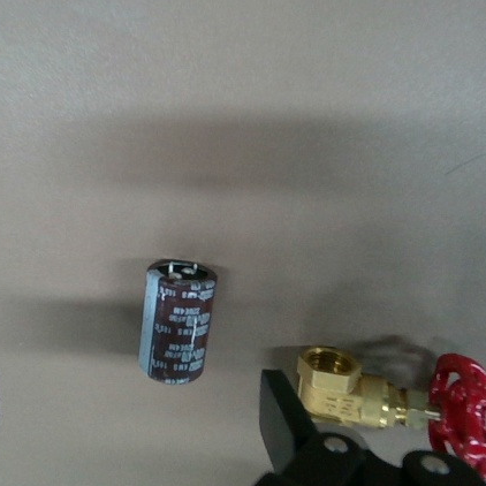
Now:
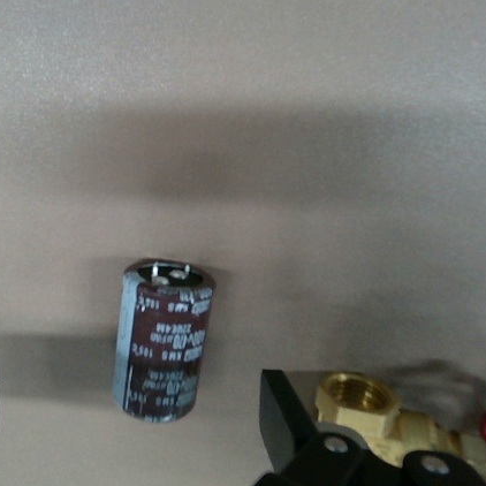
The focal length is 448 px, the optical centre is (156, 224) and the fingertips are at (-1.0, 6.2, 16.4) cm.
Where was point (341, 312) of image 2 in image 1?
[316, 299]
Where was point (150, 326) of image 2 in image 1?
[169, 310]
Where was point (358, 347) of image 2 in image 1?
[331, 326]
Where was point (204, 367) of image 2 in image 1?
[210, 340]
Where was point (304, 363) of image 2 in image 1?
[288, 339]
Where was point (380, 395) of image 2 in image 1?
[347, 363]
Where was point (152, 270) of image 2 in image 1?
[169, 267]
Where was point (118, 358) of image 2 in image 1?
[143, 335]
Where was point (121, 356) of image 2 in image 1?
[146, 333]
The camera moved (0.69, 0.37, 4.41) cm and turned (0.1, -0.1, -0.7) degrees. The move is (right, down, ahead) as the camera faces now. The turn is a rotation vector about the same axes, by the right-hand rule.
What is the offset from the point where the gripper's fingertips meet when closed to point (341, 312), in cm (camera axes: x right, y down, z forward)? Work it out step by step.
Match in image 1: (316, 299)
Lens distortion: small
Corrected for the turn = (316, 299) rotated by (-0.1, 0.1, 0.7) degrees = (316, 302)
Parallax in x = 316 - 341 = -25 px
Pixels from centre = 316 - 156 = 160 px
Depth = (focal length * move right - pixels from centre * move ahead) / parallax = (448 * 0.69 - 160 * 4.41) / (-25) = (309.12 - 705.6) / (-25) = -396.48 / (-25) = 15.9 cm
Right of the camera = (x - centre x) * depth / focal length = (341 - 156) * 15.9 / 448 = 6.6 cm
Down from the camera = (y - centre y) * depth / focal length = (312 - 224) * 15.9 / 448 = 3.1 cm
From the fingertips = (right, down, depth) - fingertips = (6.6, 3.1, 15.9) - (-1.0, 6.2, 16.4) = (7.6, -3.1, -0.5) cm
Is that point where the fingertips would close? no
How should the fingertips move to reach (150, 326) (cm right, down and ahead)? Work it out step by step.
Match in image 1: (169, 310)
Lens distortion: small
Corrected for the turn = (169, 310) rotated by (-0.1, 0.1, 0.7) degrees = (169, 311)
Parallax in x = 169 - 150 = 19 px
Pixels from centre = 169 - 156 = 13 px
Depth = (focal length * move right - pixels from centre * move ahead) / parallax = (448 * 0.69 - 13 * 4.41) / 19 = (309.12 - 57.33) / 19 = 251.79 / 19 = 13.3 cm
Right of the camera = (x - centre x) * depth / focal length = (150 - 156) * 13.3 / 448 = -0.2 cm
Down from the camera = (y - centre y) * depth / focal length = (326 - 224) * 13.3 / 448 = 3.0 cm
From the fingertips = (right, down, depth) - fingertips = (-0.2, 3.0, 13.3) - (-1.0, 6.2, 16.4) = (0.8, -3.2, -3.1) cm
Is that point where the fingertips would close? no
